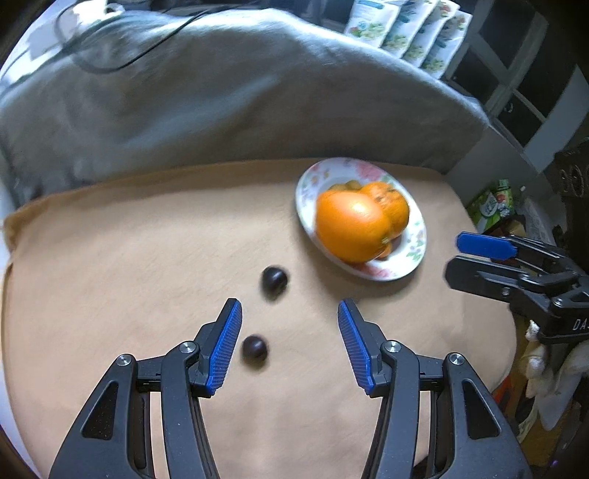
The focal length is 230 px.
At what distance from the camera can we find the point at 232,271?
0.21 meters

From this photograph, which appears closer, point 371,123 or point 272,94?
point 272,94

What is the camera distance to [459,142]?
28.8cm

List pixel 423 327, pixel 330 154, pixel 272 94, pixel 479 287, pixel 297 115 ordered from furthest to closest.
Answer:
pixel 330 154 → pixel 423 327 → pixel 297 115 → pixel 272 94 → pixel 479 287

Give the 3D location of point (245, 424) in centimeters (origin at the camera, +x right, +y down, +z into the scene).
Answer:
(-4.0, 14.9, 13.9)

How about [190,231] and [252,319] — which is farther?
[190,231]

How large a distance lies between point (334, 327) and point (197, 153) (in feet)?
0.70

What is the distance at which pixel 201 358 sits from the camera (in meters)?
0.07

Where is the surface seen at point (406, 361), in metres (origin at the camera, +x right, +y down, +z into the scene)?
(0.039, 0.040, 0.063)

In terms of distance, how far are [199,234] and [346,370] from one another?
19.5cm

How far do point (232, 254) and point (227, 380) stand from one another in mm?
117

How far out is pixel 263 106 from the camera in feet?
0.57

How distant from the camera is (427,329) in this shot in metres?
0.22

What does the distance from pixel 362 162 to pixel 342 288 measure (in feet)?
0.55

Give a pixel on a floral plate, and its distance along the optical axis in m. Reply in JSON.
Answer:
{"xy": [416, 240], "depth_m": 0.254}

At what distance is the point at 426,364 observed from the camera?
0.06 meters

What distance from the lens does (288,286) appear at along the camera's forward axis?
0.21 meters

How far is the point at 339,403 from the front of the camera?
0.16 meters
